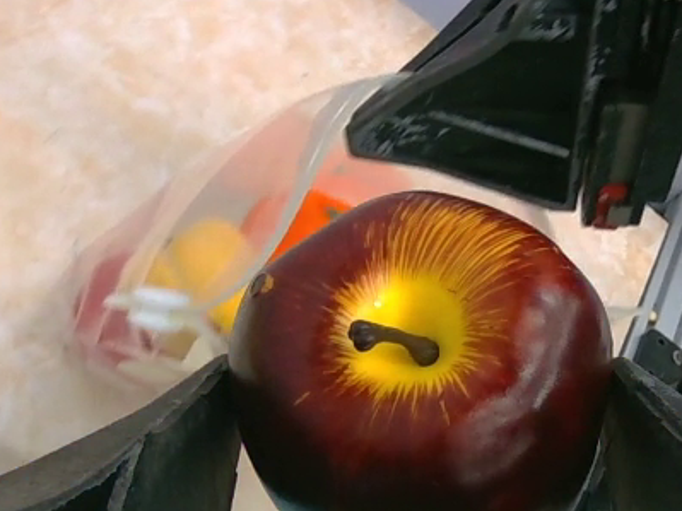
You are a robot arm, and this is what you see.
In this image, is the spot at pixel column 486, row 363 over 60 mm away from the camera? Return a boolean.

true

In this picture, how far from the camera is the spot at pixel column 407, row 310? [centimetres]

11.6 cm

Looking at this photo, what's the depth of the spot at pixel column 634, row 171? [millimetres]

178 mm

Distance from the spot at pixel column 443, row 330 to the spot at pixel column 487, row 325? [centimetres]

0.8 cm

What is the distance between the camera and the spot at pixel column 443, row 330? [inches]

4.4 in

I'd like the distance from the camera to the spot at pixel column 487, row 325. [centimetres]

11.0 cm

